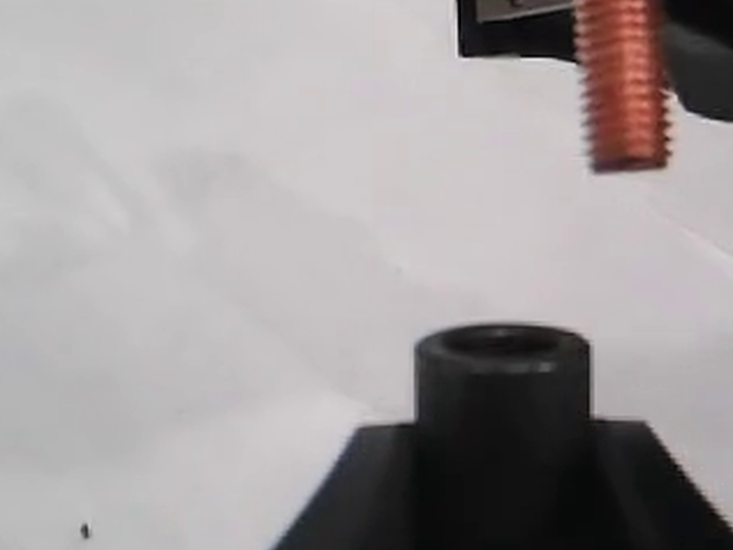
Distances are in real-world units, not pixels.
How far is pixel 449,172 from pixel 479,437?
=> 47.1 cm.
Am I right that pixel 479,437 is closer to the camera than pixel 449,172, or not? Answer yes or no.
=> Yes.
Which is more close to camera, pixel 121,382 or pixel 627,546?
=> Pixel 627,546.
Any idea how far pixel 15,477 is from pixel 687,329?
=> 36.6 cm.
Distance from camera to pixel 687,329: does it exceed 110 cm? Answer yes or no.
=> No.
